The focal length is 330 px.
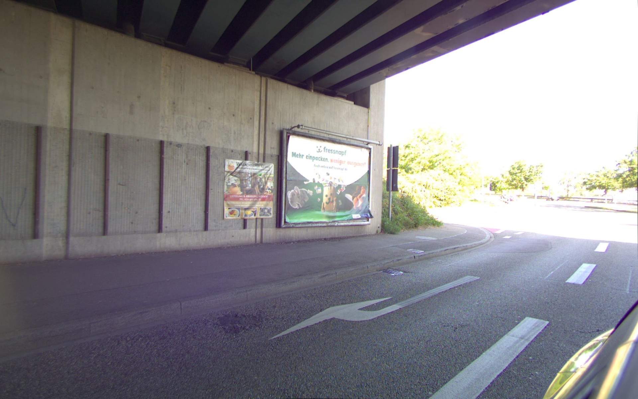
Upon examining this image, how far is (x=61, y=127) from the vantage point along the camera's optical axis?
6.28m

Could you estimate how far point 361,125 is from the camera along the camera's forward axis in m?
11.6

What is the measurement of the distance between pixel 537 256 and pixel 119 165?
1066 centimetres

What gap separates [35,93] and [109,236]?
9.34ft

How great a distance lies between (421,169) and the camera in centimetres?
5835

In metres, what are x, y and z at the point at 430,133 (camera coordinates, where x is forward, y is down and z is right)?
(60.55, -11.03, 21.31)

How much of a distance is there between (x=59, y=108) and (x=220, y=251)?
4125mm

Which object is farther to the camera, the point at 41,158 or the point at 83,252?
the point at 83,252

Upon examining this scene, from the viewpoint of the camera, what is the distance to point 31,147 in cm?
597

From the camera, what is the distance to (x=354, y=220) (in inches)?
446

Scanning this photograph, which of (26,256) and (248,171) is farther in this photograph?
(248,171)

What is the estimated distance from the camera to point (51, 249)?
6.19 metres

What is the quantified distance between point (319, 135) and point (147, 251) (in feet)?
18.7

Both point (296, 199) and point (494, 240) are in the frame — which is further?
point (494, 240)

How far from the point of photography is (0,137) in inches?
225

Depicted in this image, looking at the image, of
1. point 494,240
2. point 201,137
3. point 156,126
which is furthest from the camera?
point 494,240

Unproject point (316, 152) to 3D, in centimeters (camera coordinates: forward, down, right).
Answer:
(1025, -130, 6)

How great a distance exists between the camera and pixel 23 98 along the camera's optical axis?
590cm

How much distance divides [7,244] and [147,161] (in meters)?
2.73

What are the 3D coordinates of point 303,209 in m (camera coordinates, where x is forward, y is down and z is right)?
(9.88, 0.39, -0.34)

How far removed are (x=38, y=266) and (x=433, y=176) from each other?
4986cm

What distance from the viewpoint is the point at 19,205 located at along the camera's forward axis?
5884mm

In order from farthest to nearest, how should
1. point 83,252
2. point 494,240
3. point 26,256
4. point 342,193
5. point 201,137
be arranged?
point 494,240
point 342,193
point 201,137
point 83,252
point 26,256
